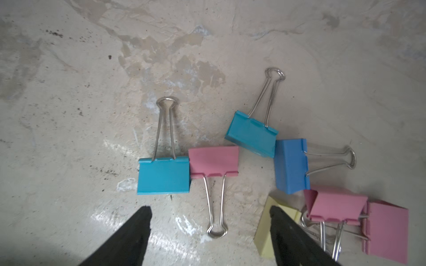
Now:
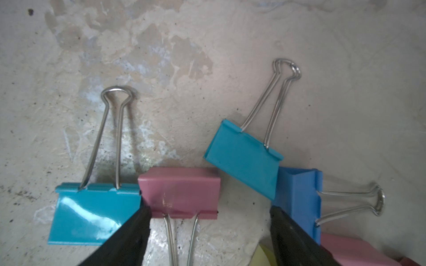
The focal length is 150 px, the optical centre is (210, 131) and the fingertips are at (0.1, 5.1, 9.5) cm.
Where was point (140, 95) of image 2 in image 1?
[180, 101]
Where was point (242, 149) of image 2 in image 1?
[250, 128]
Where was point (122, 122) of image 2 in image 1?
[170, 120]
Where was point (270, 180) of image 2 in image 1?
[270, 147]
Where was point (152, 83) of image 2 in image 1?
[187, 92]
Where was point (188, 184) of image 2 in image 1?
[218, 152]
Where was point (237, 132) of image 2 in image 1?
[246, 118]
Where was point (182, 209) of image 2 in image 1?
[215, 171]
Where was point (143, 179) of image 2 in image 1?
[190, 150]
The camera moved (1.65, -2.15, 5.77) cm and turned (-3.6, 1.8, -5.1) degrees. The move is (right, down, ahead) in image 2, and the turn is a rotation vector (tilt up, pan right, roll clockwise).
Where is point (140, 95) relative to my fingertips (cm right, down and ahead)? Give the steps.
Same point in image 1: (180, 101)
Lens distortion: small
Without the rotation = (180, 101) rotated by (3.6, -1.8, 5.1) degrees = (178, 88)
Parallax in x = 178 - 140 = 38 px
Pixels from centre = 178 - 210 = -32 px
Depth = (focal length · move right - pixels from centre · move ahead) / parallax = (150 · 1.65 - (-32) · 5.77) / 38 = (247.5 - (-184.64)) / 38 = 432.14 / 38 = 11.4 cm
Right of the camera = (x - centre x) · depth / focal length = (140 - 210) · 11.4 / 150 = -5.3 cm
Down from the camera = (y - centre y) · depth / focal length = (95 - 131) · 11.4 / 150 = -2.7 cm
From the fingertips = (right, down, depth) - fingertips = (-5.3, -2.7, 11.4) - (0.1, 5.1, 9.5) = (-5.4, -7.8, 1.9) cm
Is that point where the fingertips would close? no
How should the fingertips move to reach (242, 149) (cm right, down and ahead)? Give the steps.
Same point in image 1: (250, 128)
Lens distortion: small
Without the rotation = (250, 128) rotated by (3.6, -1.8, 5.1) degrees = (246, 122)
Parallax in y = 122 - 149 = -27 px
Pixels from centre = 122 - 131 = -9 px
Depth = (focal length · move down - pixels from centre · move ahead) / parallax = (150 · (-2.15) - (-9) · 5.77) / (-27) = (-322.5 - (-51.93)) / (-27) = -270.57 / (-27) = 10.0 cm
Right of the camera = (x - centre x) · depth / focal length = (242 - 210) · 10.0 / 150 = 2.1 cm
Down from the camera = (y - centre y) · depth / focal length = (149 - 131) · 10.0 / 150 = 1.2 cm
From the fingertips = (right, down, depth) - fingertips = (2.1, 1.2, 10.0) - (0.1, 5.1, 9.5) = (2.0, -3.9, 0.5) cm
Is that point where the fingertips would close? no
